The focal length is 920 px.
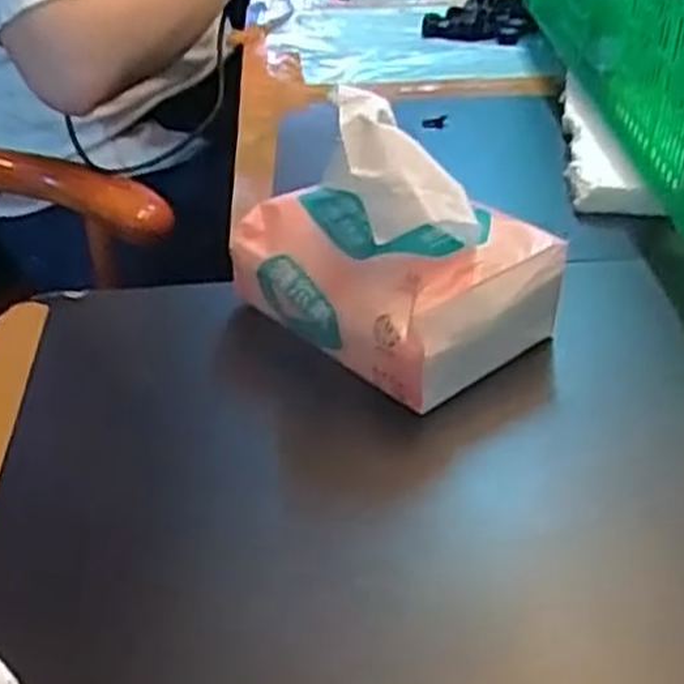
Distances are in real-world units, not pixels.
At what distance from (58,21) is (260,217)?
366 millimetres

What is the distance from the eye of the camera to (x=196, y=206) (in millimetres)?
1042

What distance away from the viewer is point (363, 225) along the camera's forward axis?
43.4 centimetres

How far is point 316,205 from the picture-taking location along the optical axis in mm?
455

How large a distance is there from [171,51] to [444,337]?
1.713 ft

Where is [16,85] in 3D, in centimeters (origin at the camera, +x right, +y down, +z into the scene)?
(-29.7, -22.8, 87.5)

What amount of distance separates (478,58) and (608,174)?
290 mm

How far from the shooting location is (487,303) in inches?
16.02

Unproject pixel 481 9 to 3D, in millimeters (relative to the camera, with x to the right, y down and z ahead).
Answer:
(122, -286, 863)

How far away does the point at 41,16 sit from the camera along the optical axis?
2.367ft

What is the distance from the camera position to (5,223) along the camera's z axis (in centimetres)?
98.1

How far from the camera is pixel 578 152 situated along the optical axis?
598 millimetres

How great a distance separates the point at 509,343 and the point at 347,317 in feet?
0.252

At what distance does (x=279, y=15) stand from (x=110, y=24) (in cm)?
24.1

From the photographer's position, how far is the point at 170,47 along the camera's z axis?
81.6cm

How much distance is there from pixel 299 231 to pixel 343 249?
0.023m

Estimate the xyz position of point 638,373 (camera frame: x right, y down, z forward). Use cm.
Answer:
(13.8, 1.7, 42.9)

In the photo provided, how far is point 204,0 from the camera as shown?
82.4 cm
